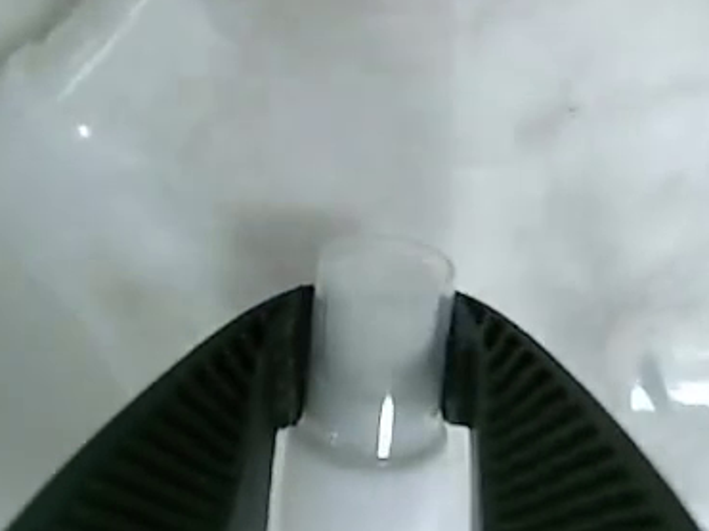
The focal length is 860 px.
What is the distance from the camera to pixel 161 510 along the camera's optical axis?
0.093 m

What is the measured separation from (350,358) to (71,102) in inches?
2.24

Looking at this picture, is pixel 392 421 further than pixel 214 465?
Yes

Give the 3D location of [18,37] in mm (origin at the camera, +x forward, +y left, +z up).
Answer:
(128, 49, 33)

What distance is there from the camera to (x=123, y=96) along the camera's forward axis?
131mm

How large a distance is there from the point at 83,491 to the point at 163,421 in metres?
0.014

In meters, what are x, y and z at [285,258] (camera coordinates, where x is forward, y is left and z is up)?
(0.141, 0.011, 0.001)

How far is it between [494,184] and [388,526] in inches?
2.26

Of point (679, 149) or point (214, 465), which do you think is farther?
point (679, 149)

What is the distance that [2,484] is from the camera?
162 mm

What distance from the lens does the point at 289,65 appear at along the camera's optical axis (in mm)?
127

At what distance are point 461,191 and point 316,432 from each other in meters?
0.044

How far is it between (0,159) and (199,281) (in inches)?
1.39

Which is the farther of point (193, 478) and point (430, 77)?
point (430, 77)

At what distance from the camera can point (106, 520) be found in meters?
0.091

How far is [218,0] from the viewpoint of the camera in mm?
123

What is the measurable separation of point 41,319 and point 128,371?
17mm

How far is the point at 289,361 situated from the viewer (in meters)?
0.126

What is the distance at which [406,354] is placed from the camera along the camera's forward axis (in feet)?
0.427

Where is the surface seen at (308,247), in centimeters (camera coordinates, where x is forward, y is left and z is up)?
(14.0, 0.7, 0.3)

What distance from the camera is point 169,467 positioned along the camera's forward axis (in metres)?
0.100
